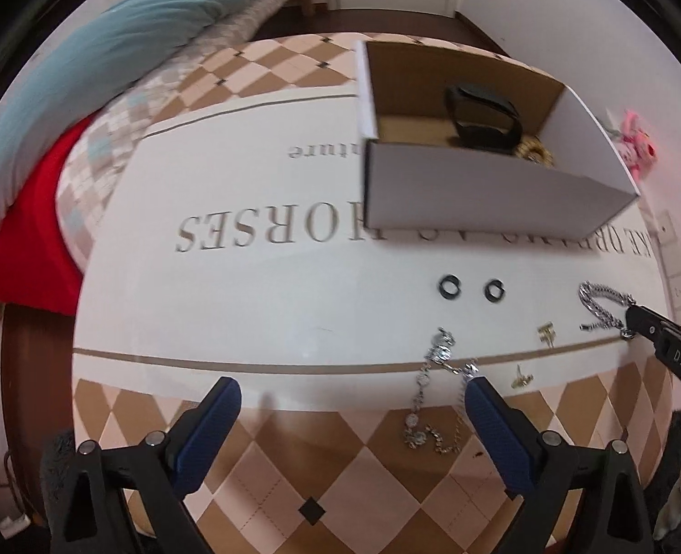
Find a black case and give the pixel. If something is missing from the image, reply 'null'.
null
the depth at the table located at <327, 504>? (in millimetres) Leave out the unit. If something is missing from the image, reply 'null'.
113
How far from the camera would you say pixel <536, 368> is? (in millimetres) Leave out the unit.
131
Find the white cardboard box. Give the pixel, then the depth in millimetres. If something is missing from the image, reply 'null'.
<487, 203>, 133 millimetres
